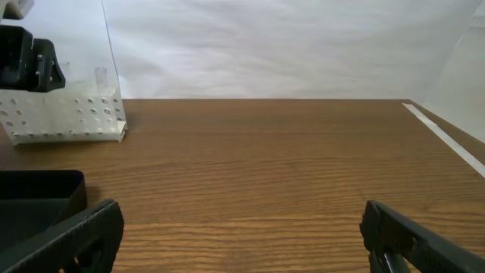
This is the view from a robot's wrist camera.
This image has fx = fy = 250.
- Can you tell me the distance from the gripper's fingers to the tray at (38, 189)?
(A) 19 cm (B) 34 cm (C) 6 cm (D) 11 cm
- (B) 34 cm
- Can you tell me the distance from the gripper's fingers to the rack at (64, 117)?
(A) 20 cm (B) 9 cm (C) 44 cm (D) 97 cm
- (C) 44 cm
